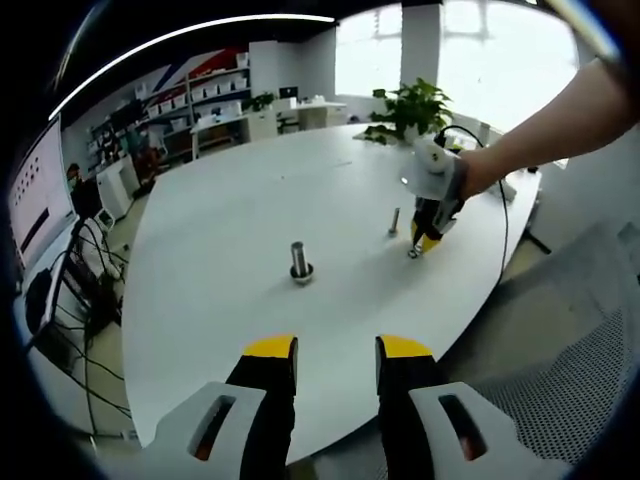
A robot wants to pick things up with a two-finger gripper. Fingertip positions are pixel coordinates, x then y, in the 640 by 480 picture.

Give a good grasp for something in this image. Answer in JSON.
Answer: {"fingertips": [[286, 265], [313, 261]]}

